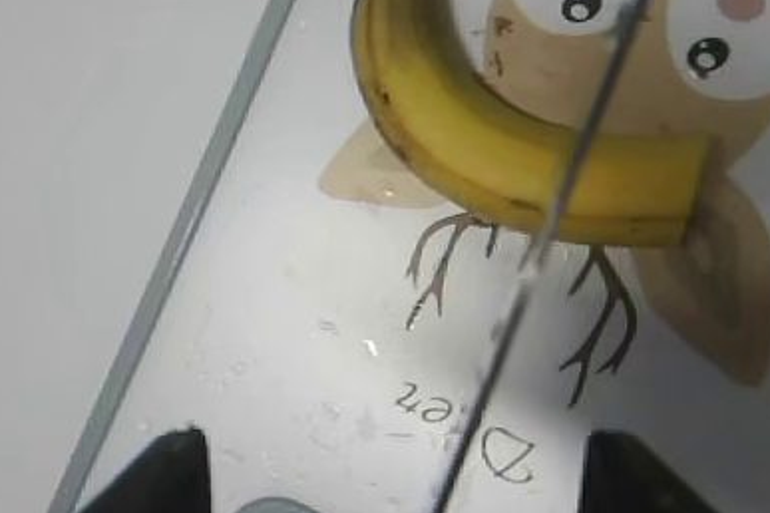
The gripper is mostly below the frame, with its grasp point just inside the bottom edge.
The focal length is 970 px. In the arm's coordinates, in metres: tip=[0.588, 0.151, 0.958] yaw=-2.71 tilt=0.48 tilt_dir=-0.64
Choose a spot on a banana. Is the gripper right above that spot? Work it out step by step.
Banana: at (494, 158)
Where the gripper would land: (522, 393)
Offset right in the picture: about -0.005 m
Offset up in the picture: about 0.065 m
Picture right, in the arm's axes = (cos(yaw), sin(yaw)) = (cos(-2.71), sin(-2.71)) = (-0.908, -0.418)
Picture up, in the arm's axes = (-sin(yaw), cos(yaw)) = (0.418, -0.908)
Move = offset right * picture right + offset up * picture up = -0.005 * (-0.908, -0.418) + 0.065 * (0.418, -0.908) = (0.032, -0.057) m
New position = tip + move = (0.588, 0.151) + (0.032, -0.057) = (0.620, 0.094) m
Distance to move = sqrt(0.032^2 + (-0.057)^2) = 0.065 m
Lined up (within 0.02 m)? 0.065 >= 0.02, so no
